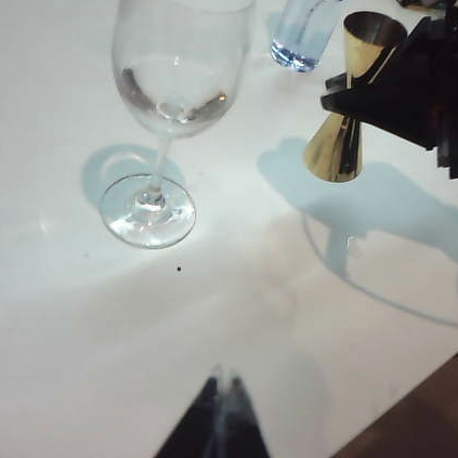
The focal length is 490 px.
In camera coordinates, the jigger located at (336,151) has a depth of 39.7 centimetres.
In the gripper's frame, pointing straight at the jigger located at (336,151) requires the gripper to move down.
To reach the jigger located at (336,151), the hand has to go right.
